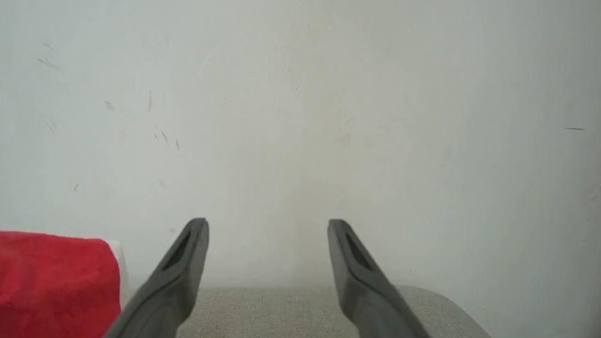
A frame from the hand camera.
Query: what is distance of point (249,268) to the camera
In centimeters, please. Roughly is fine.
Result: 55 cm.
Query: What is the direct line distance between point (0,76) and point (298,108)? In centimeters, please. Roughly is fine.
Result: 45 cm.
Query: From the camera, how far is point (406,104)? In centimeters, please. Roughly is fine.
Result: 49 cm.
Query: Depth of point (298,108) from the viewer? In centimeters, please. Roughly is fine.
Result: 48 cm.
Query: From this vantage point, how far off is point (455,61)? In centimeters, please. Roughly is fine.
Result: 48 cm.
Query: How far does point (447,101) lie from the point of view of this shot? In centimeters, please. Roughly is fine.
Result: 50 cm.
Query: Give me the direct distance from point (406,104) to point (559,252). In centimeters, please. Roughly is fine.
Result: 41 cm.
